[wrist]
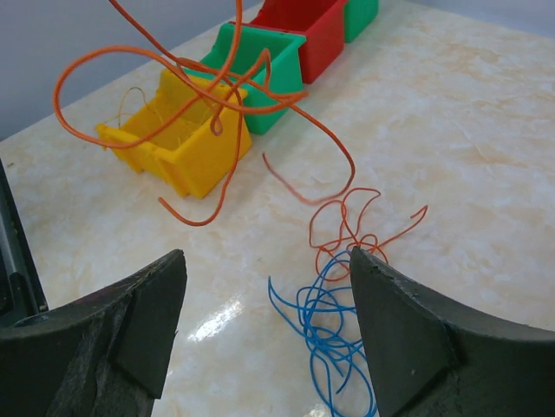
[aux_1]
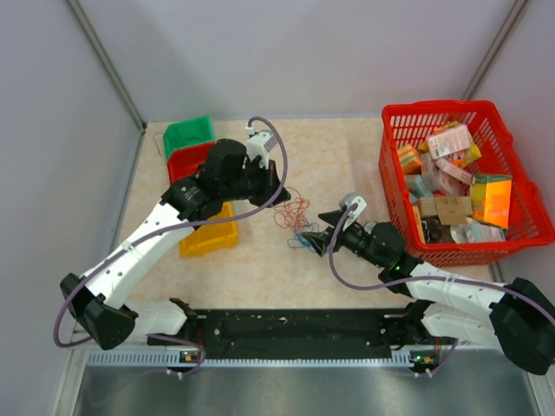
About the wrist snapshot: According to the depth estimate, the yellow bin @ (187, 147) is 13.4 inches from the camera.
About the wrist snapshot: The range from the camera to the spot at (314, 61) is 18.8 inches.
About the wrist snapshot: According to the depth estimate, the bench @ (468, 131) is 15.4 inches from the camera.
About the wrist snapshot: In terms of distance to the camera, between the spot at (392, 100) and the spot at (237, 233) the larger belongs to the spot at (392, 100).
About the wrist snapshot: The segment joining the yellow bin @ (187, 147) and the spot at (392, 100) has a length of 10.8 inches.
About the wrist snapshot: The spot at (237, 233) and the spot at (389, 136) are 8.5 inches apart.
